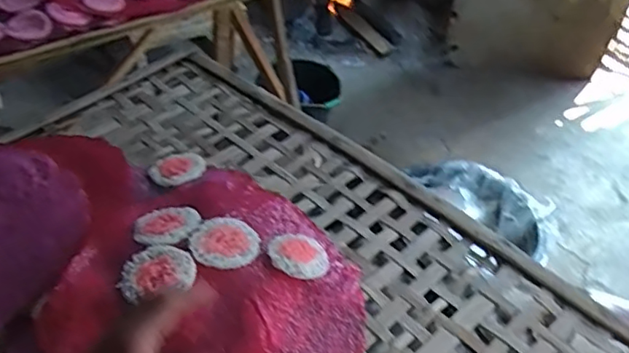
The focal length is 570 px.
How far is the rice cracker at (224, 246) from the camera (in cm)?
67.0
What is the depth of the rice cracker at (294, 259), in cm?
67.0
